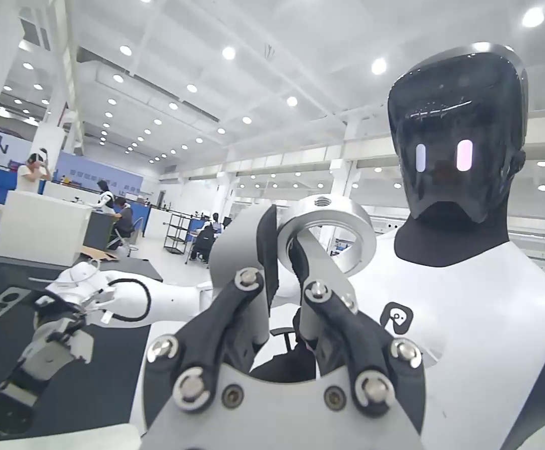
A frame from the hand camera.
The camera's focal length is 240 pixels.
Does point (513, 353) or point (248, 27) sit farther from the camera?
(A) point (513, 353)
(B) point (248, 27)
B
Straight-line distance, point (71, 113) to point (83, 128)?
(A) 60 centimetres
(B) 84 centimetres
B
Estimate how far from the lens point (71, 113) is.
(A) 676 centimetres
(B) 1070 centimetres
A
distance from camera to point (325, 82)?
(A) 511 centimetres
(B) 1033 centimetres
A
